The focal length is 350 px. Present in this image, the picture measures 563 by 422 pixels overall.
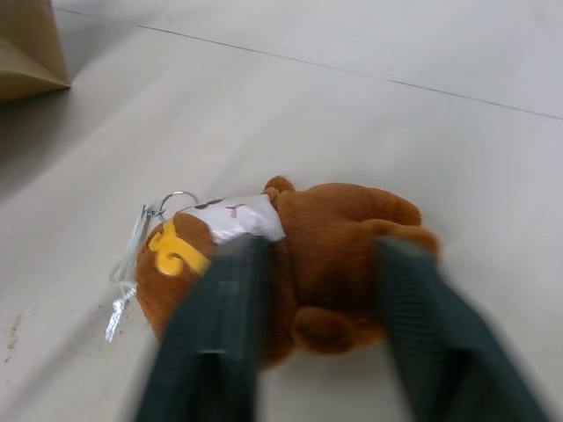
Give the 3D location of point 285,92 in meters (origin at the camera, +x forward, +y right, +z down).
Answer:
(0.185, 0.005, -0.064)

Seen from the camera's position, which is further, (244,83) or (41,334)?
(244,83)

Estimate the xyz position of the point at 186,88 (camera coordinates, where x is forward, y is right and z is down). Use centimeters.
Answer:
(19.5, -5.1, -7.0)

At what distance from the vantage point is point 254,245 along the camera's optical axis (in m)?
0.093

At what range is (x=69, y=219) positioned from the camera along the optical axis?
154 mm

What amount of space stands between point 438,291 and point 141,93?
190 mm

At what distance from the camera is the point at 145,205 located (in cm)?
15.2

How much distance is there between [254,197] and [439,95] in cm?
12.1

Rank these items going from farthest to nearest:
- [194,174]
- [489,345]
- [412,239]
[194,174]
[412,239]
[489,345]

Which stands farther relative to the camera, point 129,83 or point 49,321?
point 129,83

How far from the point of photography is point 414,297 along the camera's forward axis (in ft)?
0.233

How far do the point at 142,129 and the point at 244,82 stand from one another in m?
0.062

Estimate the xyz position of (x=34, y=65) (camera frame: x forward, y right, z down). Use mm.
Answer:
(187, -132, -81)

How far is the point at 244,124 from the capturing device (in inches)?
6.88

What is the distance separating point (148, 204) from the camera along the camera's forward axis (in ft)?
0.500

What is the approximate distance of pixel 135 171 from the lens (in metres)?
0.165

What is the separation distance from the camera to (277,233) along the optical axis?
0.100 metres

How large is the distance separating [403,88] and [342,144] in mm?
50

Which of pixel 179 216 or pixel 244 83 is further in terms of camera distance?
pixel 244 83

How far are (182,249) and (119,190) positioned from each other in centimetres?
7.8

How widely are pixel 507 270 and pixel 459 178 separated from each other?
0.141 feet

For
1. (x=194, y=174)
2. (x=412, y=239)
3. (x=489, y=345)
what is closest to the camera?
(x=489, y=345)

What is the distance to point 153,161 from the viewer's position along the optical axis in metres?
0.168
